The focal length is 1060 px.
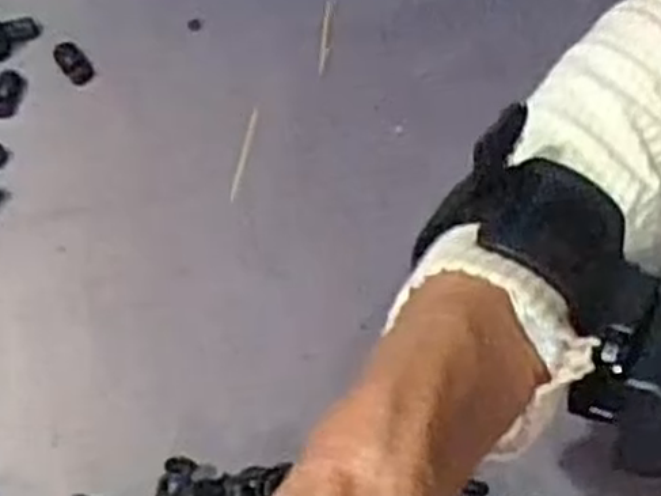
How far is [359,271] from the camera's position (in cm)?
51.8

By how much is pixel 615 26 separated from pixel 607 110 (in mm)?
37

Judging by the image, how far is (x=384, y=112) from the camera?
0.567 m

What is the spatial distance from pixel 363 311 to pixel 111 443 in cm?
12.5

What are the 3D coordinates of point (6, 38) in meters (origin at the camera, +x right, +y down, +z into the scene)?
(-0.178, -0.117, 0.635)

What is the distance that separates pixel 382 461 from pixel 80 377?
12.67 inches

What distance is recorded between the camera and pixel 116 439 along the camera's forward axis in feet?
1.603

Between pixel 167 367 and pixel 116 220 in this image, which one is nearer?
pixel 167 367

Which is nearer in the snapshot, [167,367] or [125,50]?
[167,367]

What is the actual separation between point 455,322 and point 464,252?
26mm

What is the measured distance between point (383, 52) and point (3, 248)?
220 mm

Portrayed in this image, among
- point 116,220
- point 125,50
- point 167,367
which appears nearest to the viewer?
point 167,367

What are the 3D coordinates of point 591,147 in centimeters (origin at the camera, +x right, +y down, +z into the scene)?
(7.5, -2.9, 30.0)

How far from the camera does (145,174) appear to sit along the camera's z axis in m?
0.577

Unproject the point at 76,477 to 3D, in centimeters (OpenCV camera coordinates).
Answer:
(-10.7, 9.9, 47.9)

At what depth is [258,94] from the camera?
1.918 feet

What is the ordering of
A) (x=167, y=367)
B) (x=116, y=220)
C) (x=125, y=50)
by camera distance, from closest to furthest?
(x=167, y=367)
(x=116, y=220)
(x=125, y=50)

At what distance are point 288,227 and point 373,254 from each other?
0.049m

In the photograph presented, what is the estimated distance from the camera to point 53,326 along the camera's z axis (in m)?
0.535

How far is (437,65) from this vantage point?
58.9 cm

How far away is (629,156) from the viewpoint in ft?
0.983

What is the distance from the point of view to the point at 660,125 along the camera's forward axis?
1.012ft
